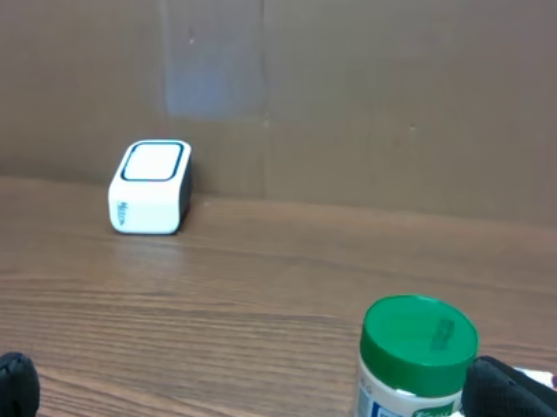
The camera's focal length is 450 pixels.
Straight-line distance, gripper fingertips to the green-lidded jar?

Approximately 19.1 centimeters.

